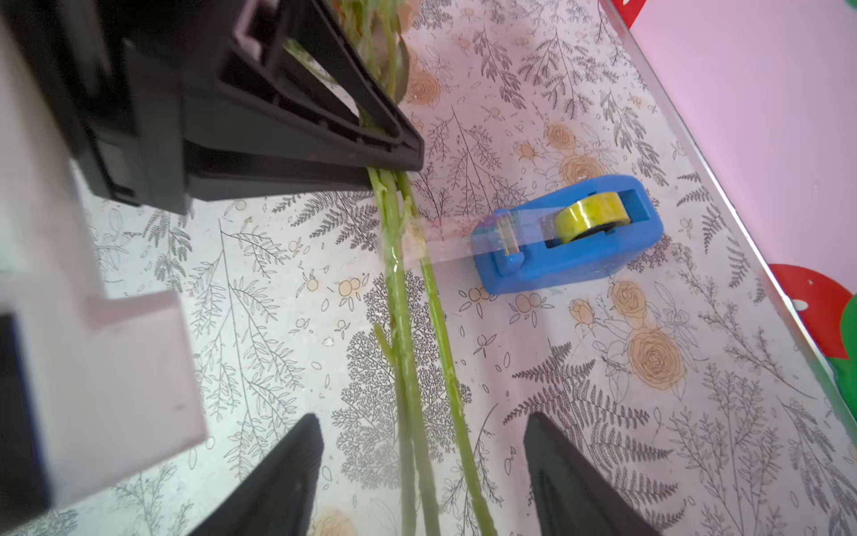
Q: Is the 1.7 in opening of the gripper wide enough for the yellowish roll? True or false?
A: True
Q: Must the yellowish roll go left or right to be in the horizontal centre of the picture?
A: Left
